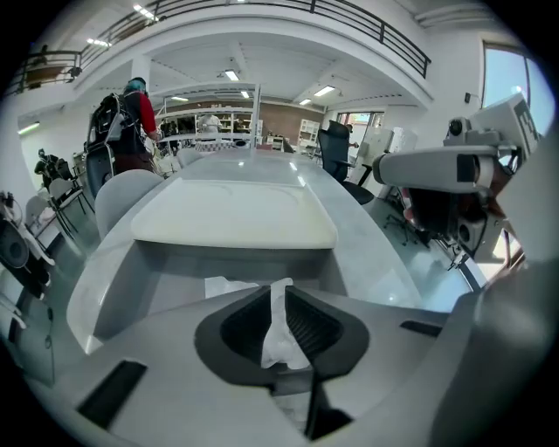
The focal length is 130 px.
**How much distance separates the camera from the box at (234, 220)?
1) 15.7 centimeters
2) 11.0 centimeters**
1

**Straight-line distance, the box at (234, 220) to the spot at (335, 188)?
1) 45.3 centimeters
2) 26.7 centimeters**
1

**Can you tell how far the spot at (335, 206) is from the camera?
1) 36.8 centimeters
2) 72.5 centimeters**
1

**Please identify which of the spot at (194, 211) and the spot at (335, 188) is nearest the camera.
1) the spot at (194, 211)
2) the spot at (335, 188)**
1

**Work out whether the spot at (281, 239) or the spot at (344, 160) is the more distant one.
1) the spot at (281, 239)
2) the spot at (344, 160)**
2

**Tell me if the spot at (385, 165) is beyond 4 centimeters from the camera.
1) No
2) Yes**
2

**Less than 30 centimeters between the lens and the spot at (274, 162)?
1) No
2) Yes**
1

